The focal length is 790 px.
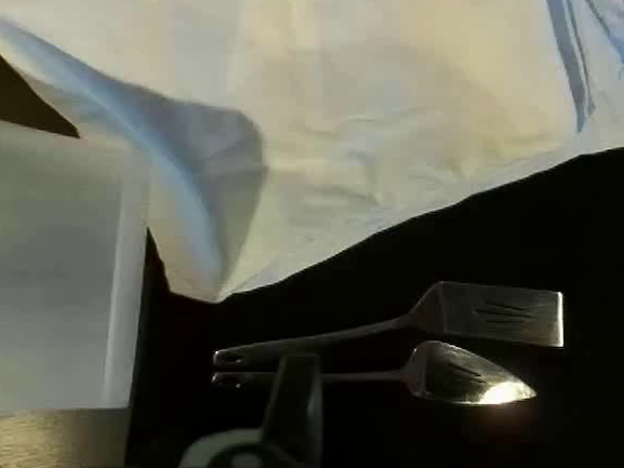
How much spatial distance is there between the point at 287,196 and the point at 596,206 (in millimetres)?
247

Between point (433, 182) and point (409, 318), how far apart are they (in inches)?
5.21

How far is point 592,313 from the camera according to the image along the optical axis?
2.167 feet

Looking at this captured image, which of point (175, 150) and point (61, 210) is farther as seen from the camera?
point (175, 150)

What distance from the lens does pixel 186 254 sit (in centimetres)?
57.1

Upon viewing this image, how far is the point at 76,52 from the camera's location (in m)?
0.504

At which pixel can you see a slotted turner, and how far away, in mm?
(496, 311), 622 mm

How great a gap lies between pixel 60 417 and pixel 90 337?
10.12 inches

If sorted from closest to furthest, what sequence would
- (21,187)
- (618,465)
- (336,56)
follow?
(21,187)
(336,56)
(618,465)

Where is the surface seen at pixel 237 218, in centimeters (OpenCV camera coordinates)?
(-5.1, -1.0, 56.4)

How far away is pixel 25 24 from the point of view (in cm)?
49.0

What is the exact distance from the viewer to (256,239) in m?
0.568

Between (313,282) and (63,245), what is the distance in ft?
0.772

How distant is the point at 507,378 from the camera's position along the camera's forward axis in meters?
0.669

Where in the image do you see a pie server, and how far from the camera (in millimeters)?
(462, 373), 664 millimeters

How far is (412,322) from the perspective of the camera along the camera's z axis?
640 mm

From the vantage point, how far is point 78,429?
0.663 metres

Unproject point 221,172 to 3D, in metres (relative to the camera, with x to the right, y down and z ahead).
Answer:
(-0.061, -0.042, 0.555)

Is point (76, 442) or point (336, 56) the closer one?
point (336, 56)
